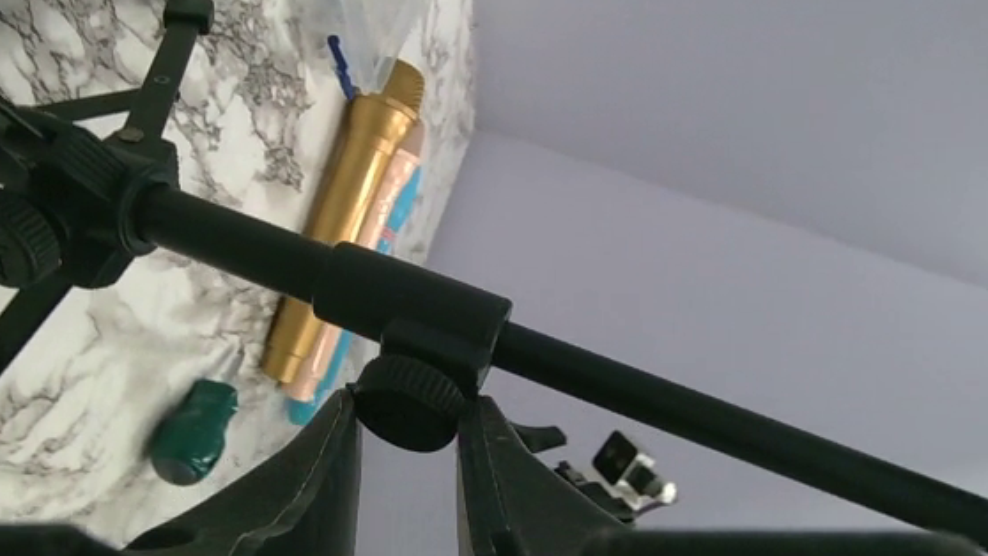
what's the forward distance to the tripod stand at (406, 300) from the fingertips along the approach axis 13 millimeters.
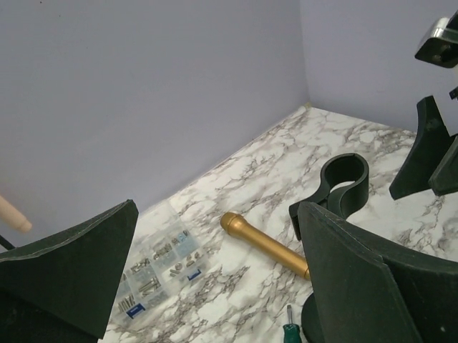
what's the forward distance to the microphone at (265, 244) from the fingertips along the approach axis 160 millimeters.
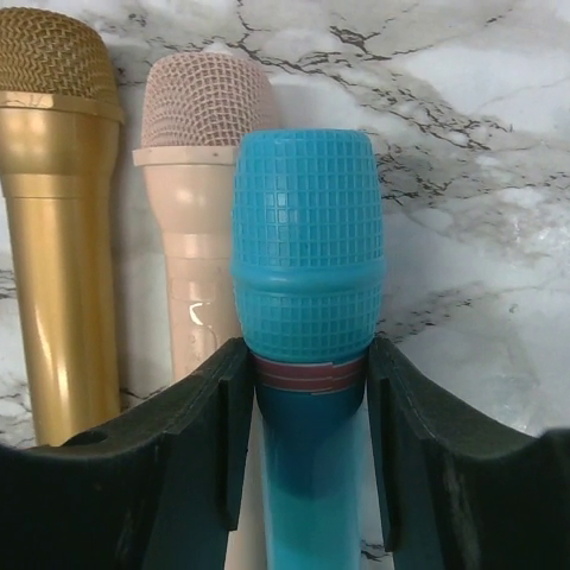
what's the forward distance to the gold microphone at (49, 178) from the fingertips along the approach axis 54 millimeters.
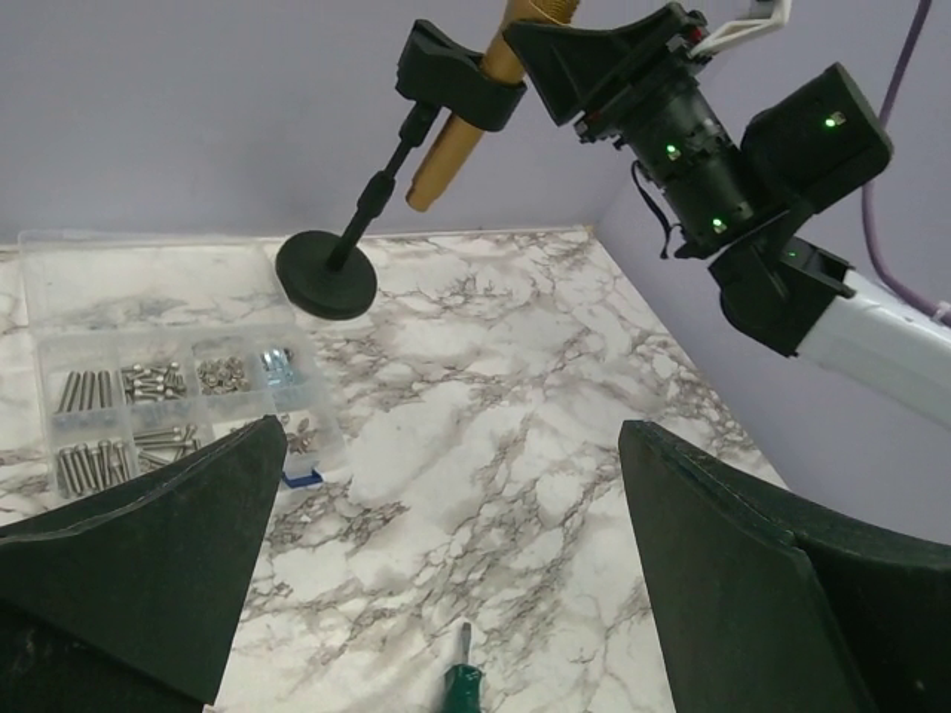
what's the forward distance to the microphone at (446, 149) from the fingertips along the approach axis 372 millimeters.
